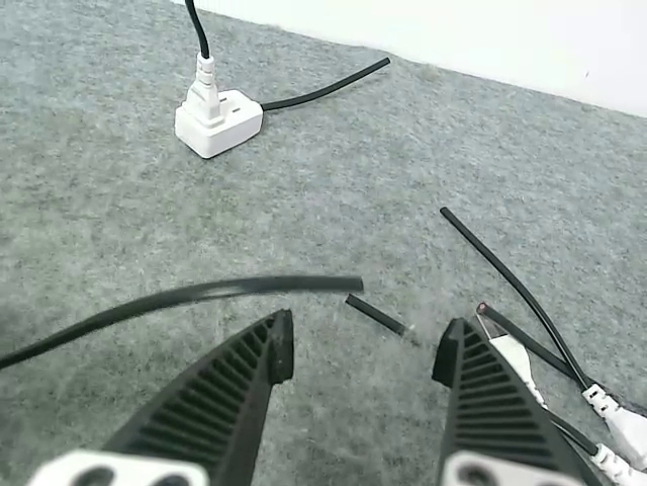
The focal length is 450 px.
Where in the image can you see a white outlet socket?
(217, 123)

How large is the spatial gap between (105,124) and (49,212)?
2.65 inches

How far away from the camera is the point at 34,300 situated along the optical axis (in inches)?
7.60

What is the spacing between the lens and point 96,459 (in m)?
0.07

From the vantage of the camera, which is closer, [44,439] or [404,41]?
[44,439]

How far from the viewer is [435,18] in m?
0.39

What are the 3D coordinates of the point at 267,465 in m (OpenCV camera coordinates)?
(-0.024, 0.083, 0.171)

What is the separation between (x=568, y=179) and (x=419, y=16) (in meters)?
0.19

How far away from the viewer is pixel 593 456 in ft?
0.63

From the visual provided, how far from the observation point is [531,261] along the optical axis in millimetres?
256

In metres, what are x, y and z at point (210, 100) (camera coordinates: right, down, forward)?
(-0.066, -0.077, 0.247)

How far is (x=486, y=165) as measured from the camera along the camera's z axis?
0.30 m

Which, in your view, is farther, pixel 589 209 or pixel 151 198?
pixel 589 209

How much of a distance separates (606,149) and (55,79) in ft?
1.24

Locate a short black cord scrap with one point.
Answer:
[375, 315]

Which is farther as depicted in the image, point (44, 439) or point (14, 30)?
point (14, 30)

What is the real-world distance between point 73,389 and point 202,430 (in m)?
0.12

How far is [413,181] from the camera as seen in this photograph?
27.9cm

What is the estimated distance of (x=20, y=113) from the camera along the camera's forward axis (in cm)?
25.4
